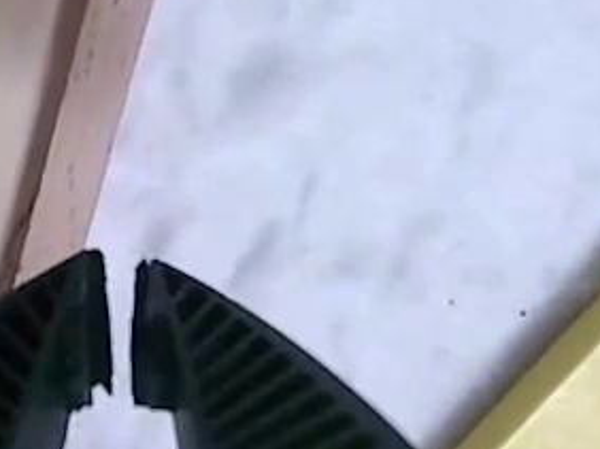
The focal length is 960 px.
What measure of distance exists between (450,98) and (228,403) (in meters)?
0.088

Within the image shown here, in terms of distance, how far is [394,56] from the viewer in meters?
0.170

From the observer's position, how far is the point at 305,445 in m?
0.098

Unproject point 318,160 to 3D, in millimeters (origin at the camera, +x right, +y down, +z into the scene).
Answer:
(3, -11, 176)

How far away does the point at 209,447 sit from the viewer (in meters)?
0.098

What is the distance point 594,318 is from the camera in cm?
18.9

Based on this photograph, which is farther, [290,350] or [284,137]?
[284,137]

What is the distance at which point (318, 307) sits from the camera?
18.6cm

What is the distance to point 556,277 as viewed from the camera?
19.0 centimetres

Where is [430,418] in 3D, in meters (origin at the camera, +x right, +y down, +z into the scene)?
(0.025, 0.037, 0.198)

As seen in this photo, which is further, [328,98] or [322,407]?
[328,98]

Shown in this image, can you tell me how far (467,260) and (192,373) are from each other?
0.291ft

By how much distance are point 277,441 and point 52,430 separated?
0.030 metres

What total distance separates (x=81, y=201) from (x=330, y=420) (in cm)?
8.2

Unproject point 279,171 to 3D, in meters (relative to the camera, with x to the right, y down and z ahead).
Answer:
(-0.004, -0.010, 0.175)

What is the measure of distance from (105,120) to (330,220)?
45 mm

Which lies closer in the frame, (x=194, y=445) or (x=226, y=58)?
(x=194, y=445)

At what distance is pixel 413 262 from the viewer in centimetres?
18.5

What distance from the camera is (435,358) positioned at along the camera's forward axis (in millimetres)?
193

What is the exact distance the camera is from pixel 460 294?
0.189 m

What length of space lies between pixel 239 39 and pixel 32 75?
0.119 feet
